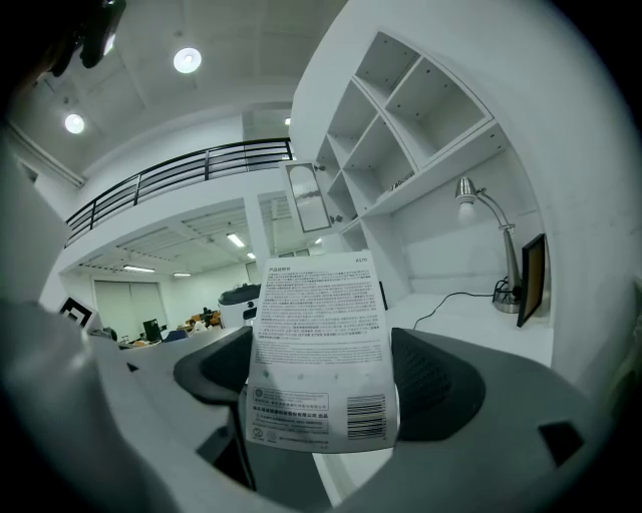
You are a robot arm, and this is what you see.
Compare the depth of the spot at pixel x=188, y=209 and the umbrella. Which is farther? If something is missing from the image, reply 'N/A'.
N/A

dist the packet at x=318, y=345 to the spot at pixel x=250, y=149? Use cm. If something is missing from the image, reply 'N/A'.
331.8

